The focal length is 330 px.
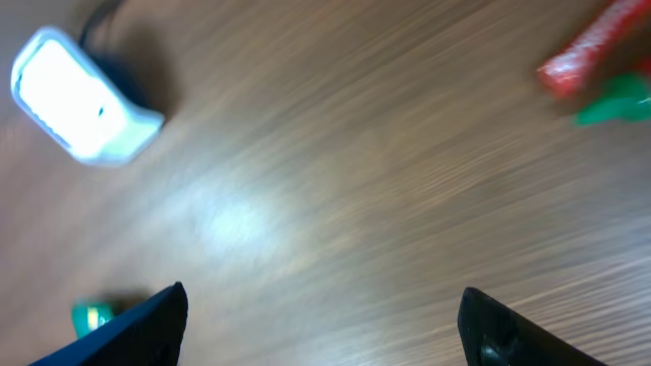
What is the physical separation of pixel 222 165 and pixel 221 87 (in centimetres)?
9.0

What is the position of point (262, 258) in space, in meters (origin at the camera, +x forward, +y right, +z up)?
(0.395, -0.071, -0.092)

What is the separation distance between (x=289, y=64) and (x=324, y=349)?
0.327m

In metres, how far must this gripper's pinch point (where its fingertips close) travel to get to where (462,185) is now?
0.268

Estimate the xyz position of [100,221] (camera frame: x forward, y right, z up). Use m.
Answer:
(0.459, -0.312, -0.055)

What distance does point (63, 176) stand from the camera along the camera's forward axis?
1.530ft

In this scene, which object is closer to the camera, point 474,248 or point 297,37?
point 474,248

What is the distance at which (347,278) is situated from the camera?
0.367 metres

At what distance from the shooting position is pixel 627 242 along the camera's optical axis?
290mm

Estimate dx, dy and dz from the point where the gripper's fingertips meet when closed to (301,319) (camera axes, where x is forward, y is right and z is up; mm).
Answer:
(295, -25, -129)

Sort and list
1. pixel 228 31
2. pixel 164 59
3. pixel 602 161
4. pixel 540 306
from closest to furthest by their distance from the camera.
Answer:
pixel 602 161 < pixel 540 306 < pixel 228 31 < pixel 164 59

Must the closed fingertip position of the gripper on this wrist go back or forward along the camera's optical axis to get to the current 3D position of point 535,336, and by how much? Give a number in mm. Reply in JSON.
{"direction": "back", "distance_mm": 30}

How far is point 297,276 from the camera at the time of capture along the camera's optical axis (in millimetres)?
385

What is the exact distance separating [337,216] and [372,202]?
0.042 meters

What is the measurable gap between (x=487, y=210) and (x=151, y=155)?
397 millimetres

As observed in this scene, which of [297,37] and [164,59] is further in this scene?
[164,59]

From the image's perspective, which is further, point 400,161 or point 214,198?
point 214,198

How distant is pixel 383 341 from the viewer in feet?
1.194

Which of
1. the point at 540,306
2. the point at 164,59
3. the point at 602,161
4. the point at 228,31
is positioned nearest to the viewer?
the point at 602,161

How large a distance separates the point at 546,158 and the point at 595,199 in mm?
55

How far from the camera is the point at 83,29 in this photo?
0.420 m

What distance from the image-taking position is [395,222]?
0.345 metres

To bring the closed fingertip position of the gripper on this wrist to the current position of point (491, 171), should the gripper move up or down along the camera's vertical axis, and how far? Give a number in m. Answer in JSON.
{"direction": "up", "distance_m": 0.045}

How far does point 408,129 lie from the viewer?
1.083 ft

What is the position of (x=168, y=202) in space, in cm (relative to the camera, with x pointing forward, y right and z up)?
(42.2, -19.8, -2.7)

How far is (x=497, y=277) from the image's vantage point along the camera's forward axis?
1.060ft

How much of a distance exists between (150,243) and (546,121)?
0.477 meters
